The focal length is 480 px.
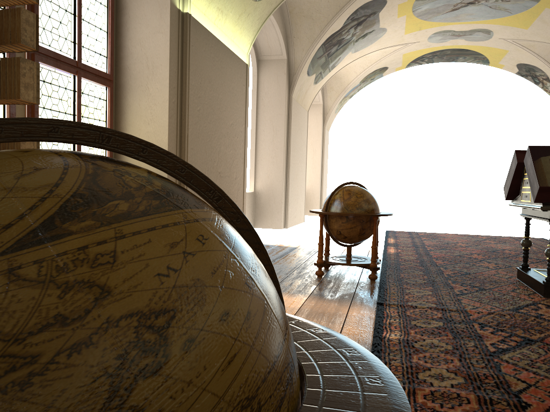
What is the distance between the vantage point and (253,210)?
14.9 m

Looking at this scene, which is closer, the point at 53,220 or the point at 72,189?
the point at 53,220

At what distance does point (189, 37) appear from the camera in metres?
7.45

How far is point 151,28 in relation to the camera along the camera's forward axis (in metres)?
7.07

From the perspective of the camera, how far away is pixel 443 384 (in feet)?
10.6

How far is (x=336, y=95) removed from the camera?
864 inches

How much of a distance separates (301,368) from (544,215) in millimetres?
6283

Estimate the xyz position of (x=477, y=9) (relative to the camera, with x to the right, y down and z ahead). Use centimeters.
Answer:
(682, -694, 1601)

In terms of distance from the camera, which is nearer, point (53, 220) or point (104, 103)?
point (53, 220)

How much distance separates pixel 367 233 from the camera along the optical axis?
7096 millimetres

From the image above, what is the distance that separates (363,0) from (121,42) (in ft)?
28.4

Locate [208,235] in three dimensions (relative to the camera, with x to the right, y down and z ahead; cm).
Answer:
(-10, 3, 74)

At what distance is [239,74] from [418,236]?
6996 millimetres

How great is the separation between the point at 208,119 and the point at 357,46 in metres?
10.6

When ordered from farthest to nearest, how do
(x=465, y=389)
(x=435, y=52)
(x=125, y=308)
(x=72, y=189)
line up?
(x=435, y=52)
(x=465, y=389)
(x=72, y=189)
(x=125, y=308)

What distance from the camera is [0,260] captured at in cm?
54

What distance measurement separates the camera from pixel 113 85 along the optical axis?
280 inches

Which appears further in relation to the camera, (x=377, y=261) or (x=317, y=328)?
(x=377, y=261)

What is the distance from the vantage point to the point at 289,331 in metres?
0.85

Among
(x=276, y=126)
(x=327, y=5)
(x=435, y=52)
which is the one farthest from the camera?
(x=435, y=52)

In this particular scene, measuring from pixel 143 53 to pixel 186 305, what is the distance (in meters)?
7.23

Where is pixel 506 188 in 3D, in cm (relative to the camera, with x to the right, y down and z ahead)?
(359, -42, 738)

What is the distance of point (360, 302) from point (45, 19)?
16.7 ft
